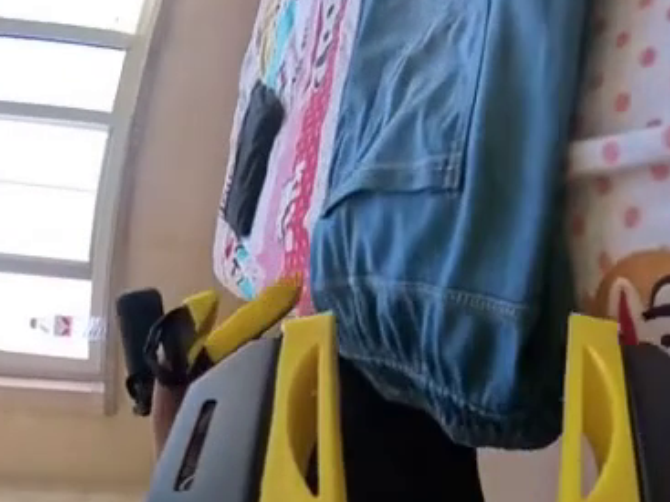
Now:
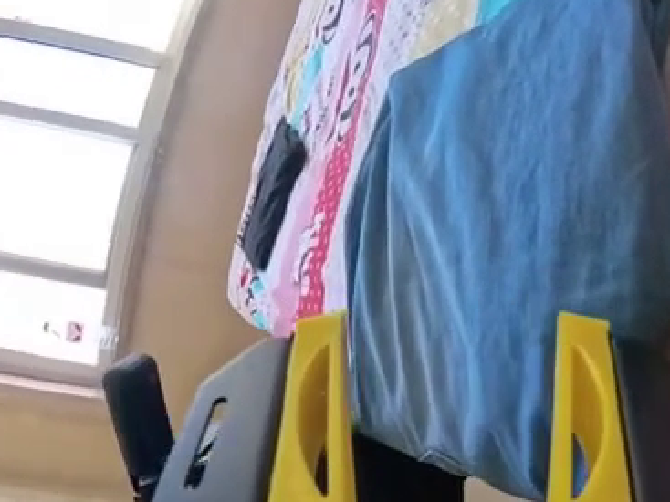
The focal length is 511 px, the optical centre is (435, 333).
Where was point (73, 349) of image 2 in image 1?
[63, 344]
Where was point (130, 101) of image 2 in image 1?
[102, 85]
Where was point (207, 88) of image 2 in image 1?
[179, 64]
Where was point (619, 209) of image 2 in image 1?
moved
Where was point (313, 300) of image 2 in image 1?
[298, 253]
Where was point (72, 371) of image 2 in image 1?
[64, 366]
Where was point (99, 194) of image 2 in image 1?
[77, 183]
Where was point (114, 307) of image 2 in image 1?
[100, 296]
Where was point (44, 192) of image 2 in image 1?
[22, 185]
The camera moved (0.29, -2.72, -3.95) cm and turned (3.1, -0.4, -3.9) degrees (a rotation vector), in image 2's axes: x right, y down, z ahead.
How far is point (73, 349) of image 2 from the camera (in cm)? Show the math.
Same point in image 1: (63, 344)
Lens distortion: too large to triangulate
Depth by eye ~ 135.9 cm
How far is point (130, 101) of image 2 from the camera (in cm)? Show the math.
Same point in image 1: (102, 85)
Lens distortion: too large to triangulate
Depth by eye ~ 142.7 cm
